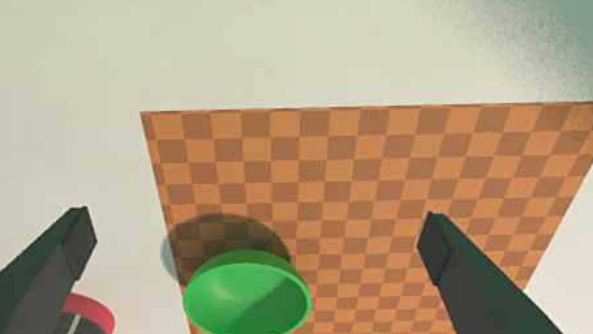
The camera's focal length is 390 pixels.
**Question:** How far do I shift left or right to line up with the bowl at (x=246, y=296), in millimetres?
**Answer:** 11 millimetres to the left

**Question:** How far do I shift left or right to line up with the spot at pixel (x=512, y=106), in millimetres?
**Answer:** 129 millimetres to the right

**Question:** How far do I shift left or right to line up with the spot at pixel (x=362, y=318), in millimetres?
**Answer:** 78 millimetres to the right

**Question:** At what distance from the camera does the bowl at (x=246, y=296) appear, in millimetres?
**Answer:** about 279 millimetres

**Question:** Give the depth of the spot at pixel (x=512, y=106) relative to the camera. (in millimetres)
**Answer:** about 199 millimetres

